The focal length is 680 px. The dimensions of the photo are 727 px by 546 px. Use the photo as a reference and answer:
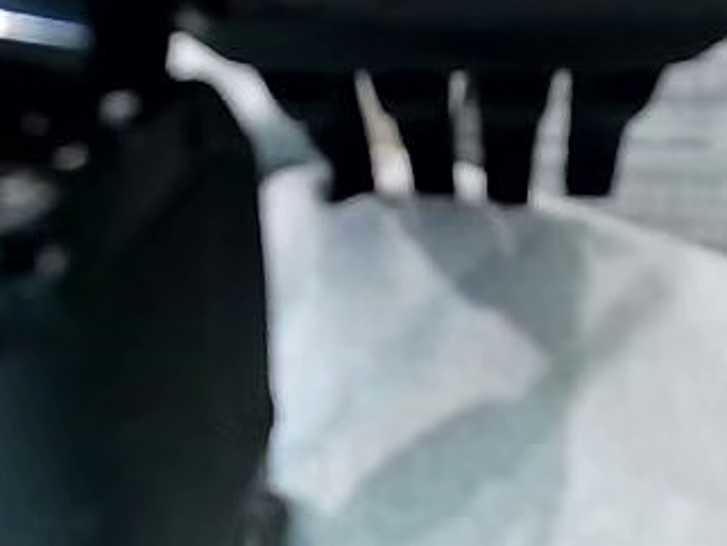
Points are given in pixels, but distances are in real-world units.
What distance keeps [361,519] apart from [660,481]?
0.201ft

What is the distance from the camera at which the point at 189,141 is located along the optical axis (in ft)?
0.24

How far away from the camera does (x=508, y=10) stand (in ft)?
0.21

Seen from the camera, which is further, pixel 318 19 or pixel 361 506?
pixel 361 506

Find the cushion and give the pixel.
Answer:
(687, 508)

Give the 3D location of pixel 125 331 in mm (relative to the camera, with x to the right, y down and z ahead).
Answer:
(-23, 5, 75)

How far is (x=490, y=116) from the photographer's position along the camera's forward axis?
0.11 metres

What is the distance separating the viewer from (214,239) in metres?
0.08

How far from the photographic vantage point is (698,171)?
0.39 m

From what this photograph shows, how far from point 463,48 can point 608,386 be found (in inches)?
3.60

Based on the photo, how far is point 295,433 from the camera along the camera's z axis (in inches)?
5.37

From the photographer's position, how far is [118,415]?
3.04 inches

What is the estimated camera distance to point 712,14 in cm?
6.5

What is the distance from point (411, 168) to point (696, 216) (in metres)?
0.31

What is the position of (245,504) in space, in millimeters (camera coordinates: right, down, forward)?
(-15, 31, 101)

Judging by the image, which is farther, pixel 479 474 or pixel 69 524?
pixel 479 474

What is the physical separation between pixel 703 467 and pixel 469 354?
59 millimetres
